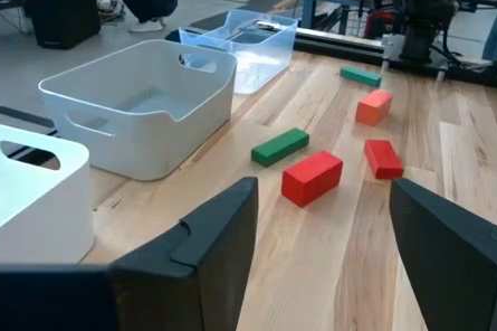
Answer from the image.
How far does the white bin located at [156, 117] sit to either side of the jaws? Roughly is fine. 14 centimeters left
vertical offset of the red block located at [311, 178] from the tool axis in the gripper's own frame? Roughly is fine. 10 centimeters down
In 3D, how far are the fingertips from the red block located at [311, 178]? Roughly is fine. 24 centimeters
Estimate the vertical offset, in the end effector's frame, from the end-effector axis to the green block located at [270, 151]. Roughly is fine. 10 centimeters down
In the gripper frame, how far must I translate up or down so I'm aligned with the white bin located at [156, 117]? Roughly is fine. 4 centimeters down
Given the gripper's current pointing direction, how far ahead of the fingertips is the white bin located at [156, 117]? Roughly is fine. 21 centimeters
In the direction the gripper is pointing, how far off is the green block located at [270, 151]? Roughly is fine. 28 centimeters
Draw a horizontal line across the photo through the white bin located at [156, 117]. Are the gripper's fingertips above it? no
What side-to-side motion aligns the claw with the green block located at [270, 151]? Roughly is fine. 4 centimeters left
